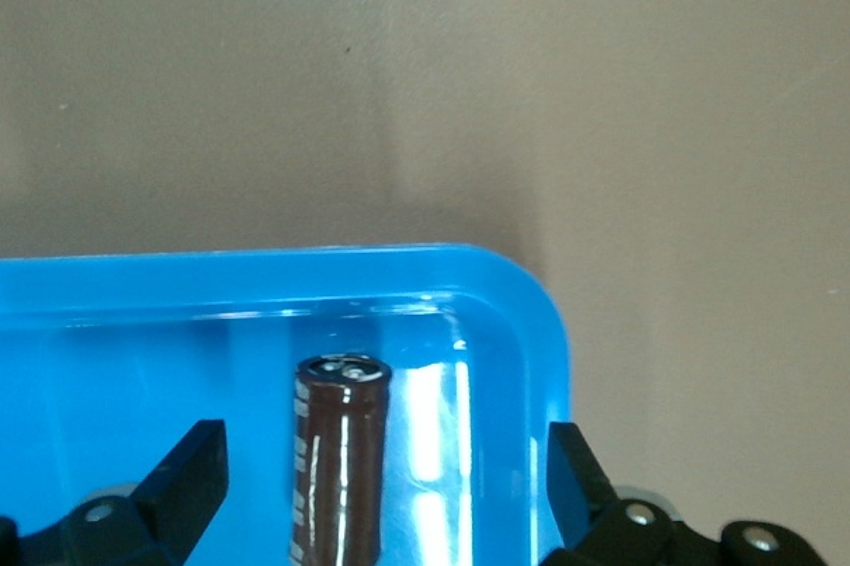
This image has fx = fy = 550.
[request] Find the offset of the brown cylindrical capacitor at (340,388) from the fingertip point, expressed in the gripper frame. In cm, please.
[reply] I'd say 1.2 centimetres left, 2.4 centimetres up and 1.0 centimetres back.
